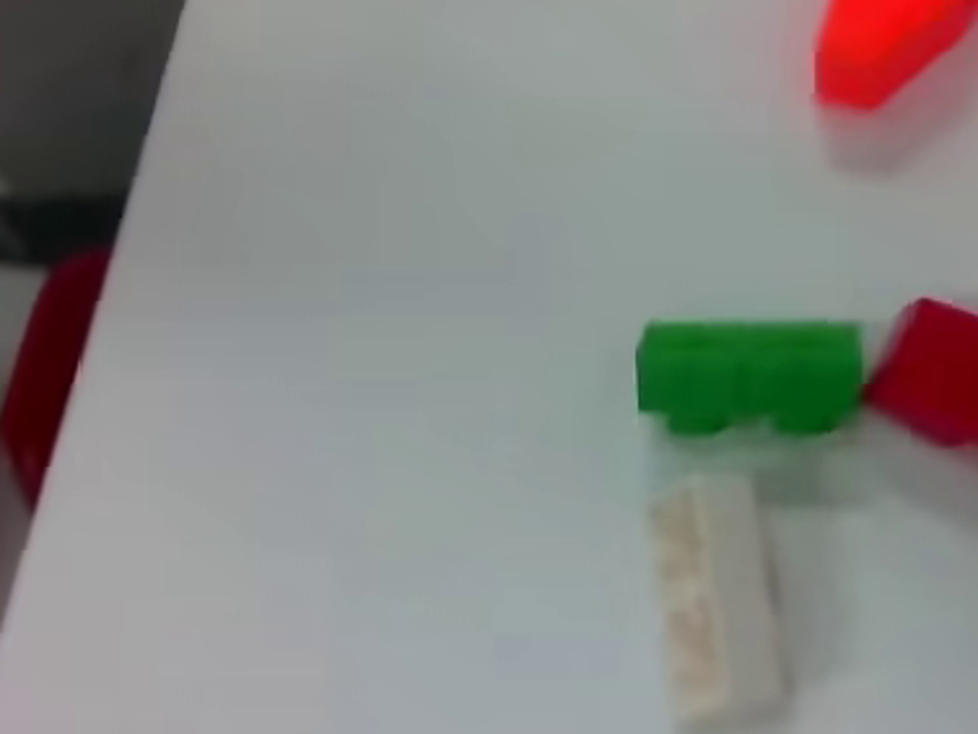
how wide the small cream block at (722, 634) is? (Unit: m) around 0.016 m
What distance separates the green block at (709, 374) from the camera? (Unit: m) around 0.216 m
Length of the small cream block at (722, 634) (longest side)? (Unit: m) around 0.033 m
